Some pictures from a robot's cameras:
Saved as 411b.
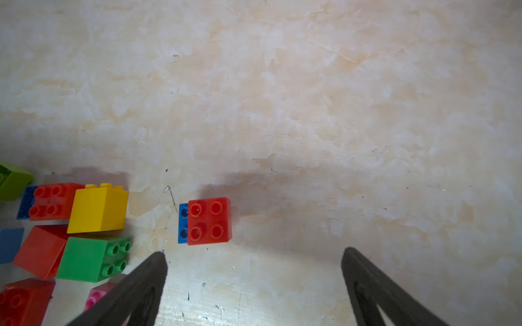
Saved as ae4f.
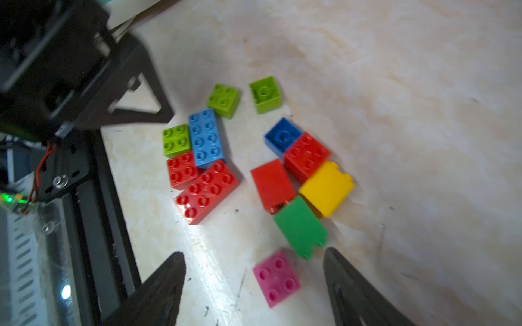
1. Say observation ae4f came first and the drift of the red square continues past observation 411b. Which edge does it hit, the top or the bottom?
The bottom
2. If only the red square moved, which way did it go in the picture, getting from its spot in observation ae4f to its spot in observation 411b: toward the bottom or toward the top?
Toward the bottom
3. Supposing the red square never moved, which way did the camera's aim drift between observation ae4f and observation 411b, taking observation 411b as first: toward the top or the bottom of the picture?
The bottom
